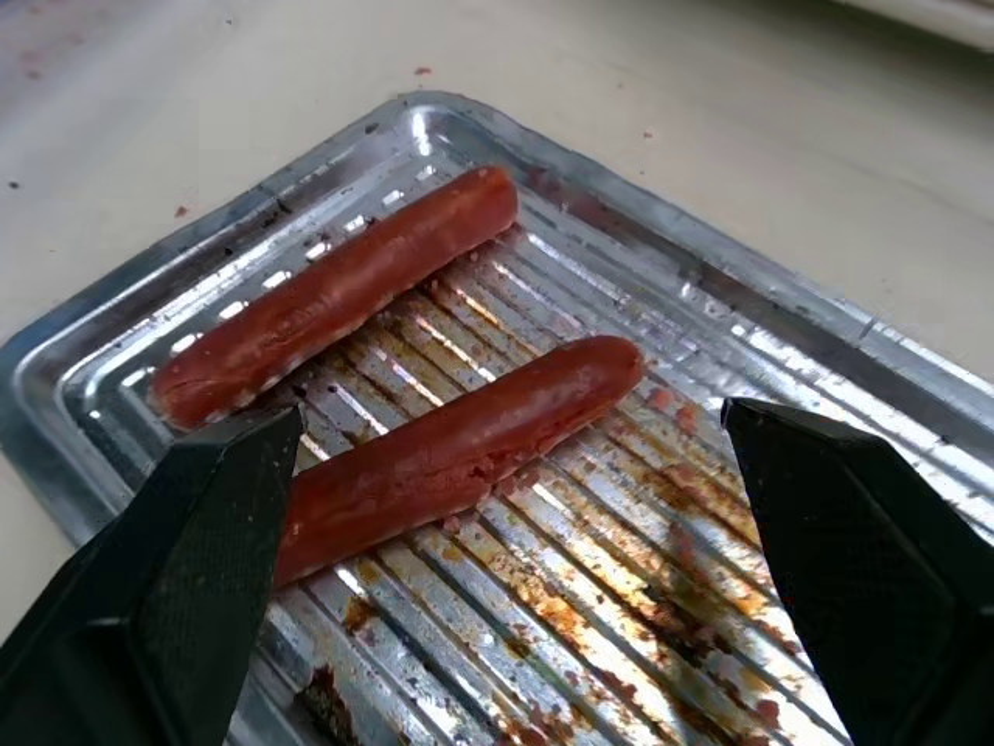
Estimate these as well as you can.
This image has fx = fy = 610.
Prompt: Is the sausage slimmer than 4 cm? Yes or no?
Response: Yes

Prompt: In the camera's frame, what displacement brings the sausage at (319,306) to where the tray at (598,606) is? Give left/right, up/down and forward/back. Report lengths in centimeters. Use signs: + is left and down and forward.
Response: [-5.6, 5.7, -1.7]

